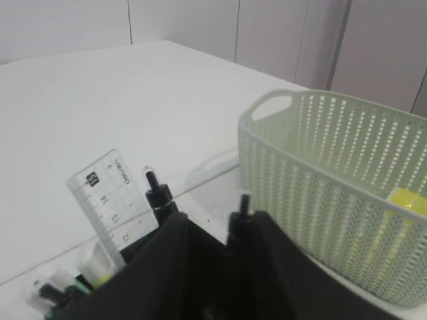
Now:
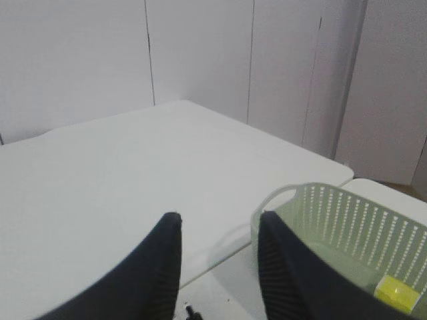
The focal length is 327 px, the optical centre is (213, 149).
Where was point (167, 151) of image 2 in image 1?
[144, 84]
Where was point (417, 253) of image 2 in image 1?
out of view
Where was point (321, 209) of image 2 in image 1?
[320, 124]
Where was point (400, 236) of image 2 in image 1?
[414, 145]
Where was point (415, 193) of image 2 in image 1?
hidden
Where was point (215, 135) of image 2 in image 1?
[199, 71]
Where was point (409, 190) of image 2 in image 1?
hidden
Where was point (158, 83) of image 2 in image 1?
[136, 18]
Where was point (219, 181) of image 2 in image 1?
[201, 110]
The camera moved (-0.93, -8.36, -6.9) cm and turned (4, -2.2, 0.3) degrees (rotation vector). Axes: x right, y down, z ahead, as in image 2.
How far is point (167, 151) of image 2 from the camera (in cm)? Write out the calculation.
In image 1: (144, 84)
Lens distortion: small
With the camera's turn undone = (144, 84) rotated by (-4, 2.2, -0.3) degrees = (157, 108)
Disparity in y = 108 - 151 = -43 px
Pixels from centre = 108 - 149 = -41 px
Depth = (focal length × move down - pixels from centre × move ahead) / disparity = (327 × (-8.36) - (-41) × (-6.9)) / (-43) = (-2733.72 - 282.9) / (-43) = -3016.62 / (-43) = 70.2 cm
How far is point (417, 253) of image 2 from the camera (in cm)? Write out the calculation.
In image 1: out of view, so can't triangulate
Estimated depth ≈ 37.0 cm
